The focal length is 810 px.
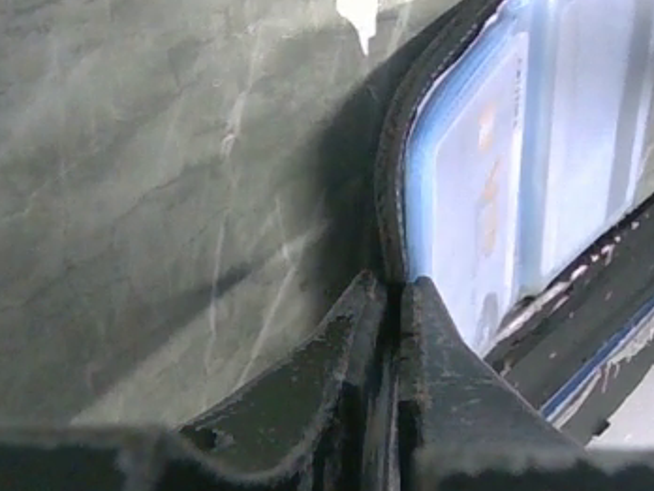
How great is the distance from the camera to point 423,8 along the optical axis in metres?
0.162

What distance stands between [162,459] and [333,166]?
0.419 feet

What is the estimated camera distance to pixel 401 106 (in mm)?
154

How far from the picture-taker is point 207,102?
0.437 ft

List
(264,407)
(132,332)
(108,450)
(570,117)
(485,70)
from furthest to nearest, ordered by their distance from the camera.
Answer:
(570,117), (485,70), (132,332), (264,407), (108,450)

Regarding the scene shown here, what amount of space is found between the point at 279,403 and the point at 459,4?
0.112 m

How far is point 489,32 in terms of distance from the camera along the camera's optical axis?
16.9cm

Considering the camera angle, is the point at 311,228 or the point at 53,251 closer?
the point at 53,251

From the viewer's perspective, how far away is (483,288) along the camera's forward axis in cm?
19.9

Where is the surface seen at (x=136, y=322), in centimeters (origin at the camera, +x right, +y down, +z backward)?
(-3.1, 1.3, -14.3)

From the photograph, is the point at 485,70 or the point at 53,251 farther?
the point at 485,70

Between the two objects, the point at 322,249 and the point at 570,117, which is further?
the point at 570,117

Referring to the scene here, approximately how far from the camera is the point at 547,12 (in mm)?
180

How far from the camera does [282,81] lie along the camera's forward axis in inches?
5.64

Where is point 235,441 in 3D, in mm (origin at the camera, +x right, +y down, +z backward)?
(-8, 18, -78)

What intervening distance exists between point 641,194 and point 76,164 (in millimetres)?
239

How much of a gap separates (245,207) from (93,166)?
33 millimetres

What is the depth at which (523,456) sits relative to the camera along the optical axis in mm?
34

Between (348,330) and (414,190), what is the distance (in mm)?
49

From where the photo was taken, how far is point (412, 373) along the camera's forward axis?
96 millimetres

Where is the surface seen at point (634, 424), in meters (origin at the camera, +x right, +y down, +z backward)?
(0.168, 0.098, -0.432)

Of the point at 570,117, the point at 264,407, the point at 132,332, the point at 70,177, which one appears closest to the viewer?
the point at 264,407
